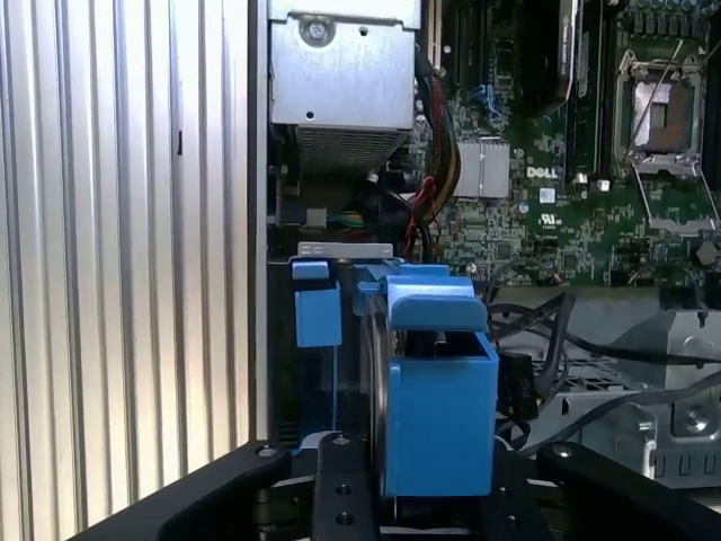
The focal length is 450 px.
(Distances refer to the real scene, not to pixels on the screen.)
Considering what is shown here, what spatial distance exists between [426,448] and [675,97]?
415mm

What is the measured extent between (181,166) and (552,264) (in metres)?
0.304

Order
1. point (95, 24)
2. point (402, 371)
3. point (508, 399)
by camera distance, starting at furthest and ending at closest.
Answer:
point (95, 24), point (508, 399), point (402, 371)

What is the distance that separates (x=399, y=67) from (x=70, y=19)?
0.277 m

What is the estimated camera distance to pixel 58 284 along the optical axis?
32.7 centimetres

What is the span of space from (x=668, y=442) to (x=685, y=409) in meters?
0.025

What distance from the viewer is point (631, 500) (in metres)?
0.089

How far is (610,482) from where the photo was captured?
0.095m

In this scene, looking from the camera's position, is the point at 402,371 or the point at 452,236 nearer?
the point at 402,371

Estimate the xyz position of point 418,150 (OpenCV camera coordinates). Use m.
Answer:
(0.045, -0.096, 0.340)

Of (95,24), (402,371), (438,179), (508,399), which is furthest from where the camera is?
(95,24)

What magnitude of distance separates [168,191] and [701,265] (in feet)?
1.458

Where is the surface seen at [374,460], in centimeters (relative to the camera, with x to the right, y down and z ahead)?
(0.3, 4.2, 10.2)

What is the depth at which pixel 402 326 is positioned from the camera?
88 millimetres

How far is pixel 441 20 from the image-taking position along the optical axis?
0.327 meters

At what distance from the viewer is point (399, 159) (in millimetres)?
330

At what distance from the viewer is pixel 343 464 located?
0.101 m

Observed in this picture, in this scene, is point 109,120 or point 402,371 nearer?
point 402,371

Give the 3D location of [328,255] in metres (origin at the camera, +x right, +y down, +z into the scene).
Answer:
(-0.014, -0.010, 0.204)

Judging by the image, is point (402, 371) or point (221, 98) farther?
point (221, 98)

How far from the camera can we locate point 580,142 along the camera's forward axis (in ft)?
1.122

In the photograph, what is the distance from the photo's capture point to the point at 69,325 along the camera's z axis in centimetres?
32.9

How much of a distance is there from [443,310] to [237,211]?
0.288m
